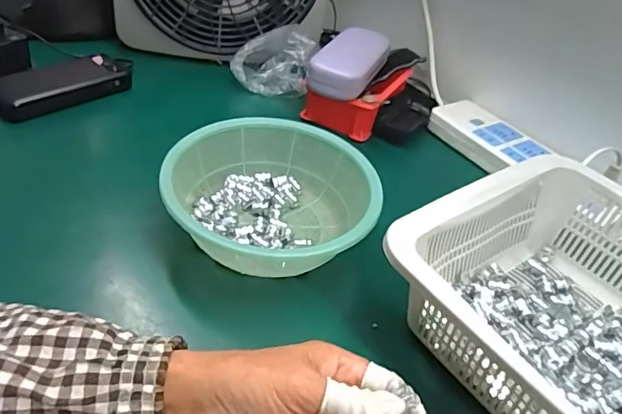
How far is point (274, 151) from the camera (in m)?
0.423
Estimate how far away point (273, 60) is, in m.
0.636
